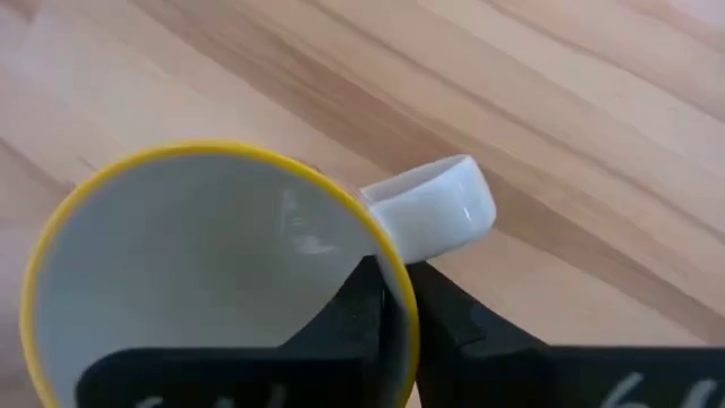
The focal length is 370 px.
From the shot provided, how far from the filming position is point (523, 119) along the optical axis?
0.552ft

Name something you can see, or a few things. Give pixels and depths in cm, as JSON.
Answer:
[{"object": "handle", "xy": [436, 210], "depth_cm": 9.0}]

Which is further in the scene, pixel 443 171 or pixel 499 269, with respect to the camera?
pixel 499 269

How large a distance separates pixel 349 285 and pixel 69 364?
80 mm

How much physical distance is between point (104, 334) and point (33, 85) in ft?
0.662

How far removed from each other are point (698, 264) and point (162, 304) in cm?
21.3

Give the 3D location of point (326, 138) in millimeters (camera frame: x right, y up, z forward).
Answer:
(-17, 35, 187)

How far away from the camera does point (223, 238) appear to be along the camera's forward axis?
0.396 ft

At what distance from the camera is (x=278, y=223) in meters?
0.123

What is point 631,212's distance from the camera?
162mm

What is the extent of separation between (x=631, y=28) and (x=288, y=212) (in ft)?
0.538

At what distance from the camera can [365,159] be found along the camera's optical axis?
0.184 meters

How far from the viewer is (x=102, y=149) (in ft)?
0.702

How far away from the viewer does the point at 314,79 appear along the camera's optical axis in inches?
7.33

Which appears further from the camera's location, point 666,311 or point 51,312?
point 666,311

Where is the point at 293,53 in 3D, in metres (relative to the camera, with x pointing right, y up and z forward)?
(-0.034, 0.078, 0.187)

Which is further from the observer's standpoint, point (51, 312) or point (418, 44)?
point (418, 44)

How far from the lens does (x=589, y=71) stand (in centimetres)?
16.1
